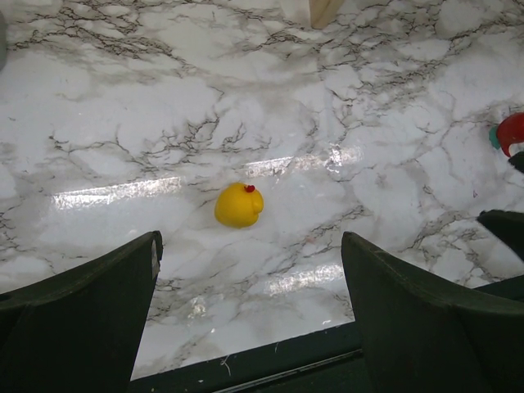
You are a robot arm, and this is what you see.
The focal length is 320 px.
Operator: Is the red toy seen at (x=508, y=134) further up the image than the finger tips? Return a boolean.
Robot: True
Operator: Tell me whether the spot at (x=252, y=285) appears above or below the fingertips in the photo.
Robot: Below
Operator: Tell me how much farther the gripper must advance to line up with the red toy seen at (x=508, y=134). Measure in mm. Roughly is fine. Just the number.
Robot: 215
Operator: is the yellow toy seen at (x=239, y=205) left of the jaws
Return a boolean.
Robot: True
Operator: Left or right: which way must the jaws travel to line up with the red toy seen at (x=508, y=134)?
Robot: right
